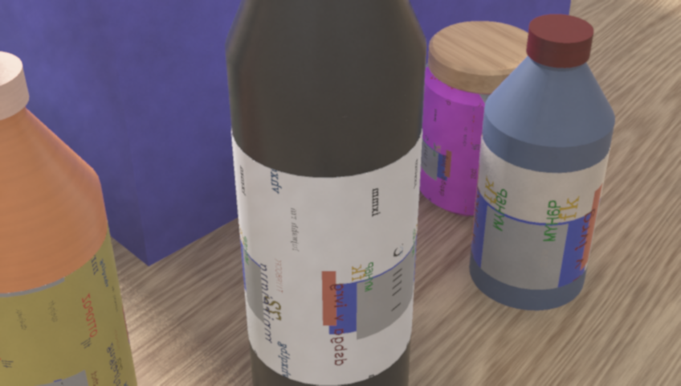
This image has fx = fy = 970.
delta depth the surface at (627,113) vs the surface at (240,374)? ~19.7 cm.
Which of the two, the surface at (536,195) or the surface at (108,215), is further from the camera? The surface at (108,215).
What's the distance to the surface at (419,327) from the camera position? ~50.7 cm.
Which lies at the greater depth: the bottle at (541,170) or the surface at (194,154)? The surface at (194,154).
